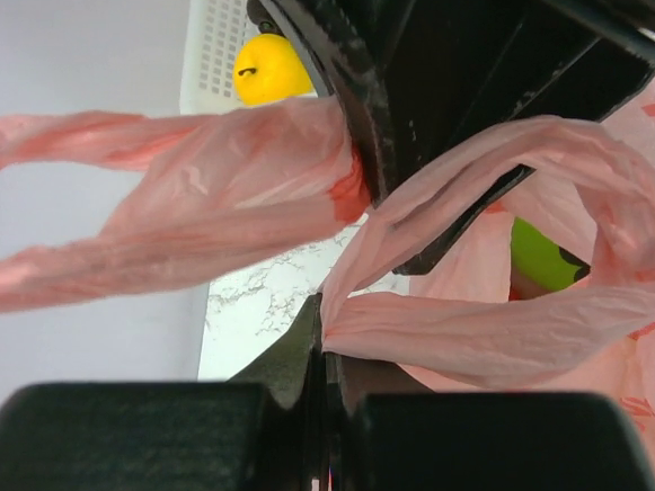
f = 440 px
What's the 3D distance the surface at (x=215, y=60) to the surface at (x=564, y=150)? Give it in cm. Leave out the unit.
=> 45.1
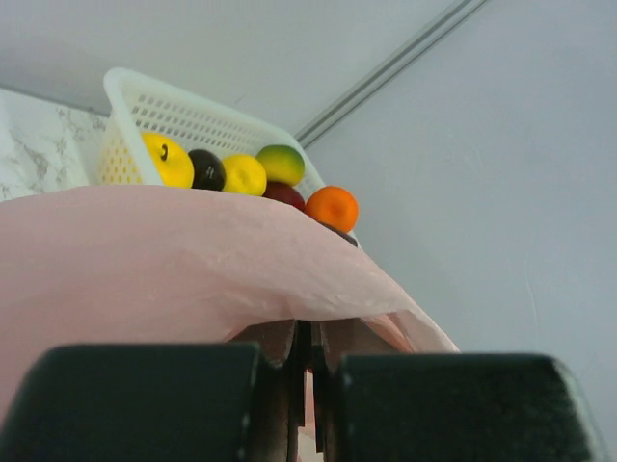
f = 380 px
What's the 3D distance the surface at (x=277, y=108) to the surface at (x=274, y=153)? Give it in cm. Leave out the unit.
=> 15.2
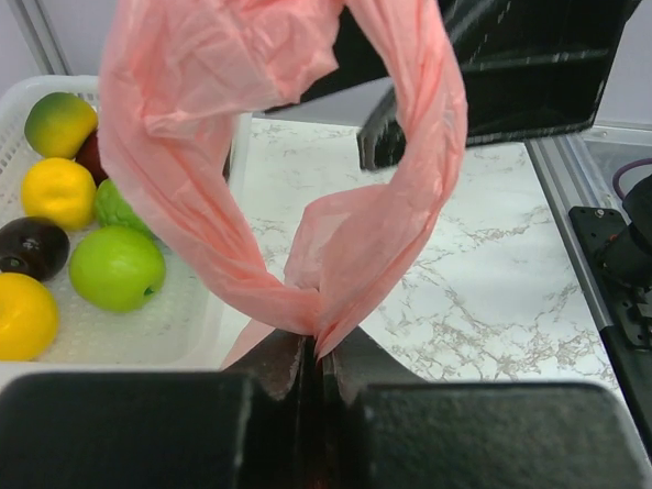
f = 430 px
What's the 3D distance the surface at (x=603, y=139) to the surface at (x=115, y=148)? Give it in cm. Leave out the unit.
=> 77.9
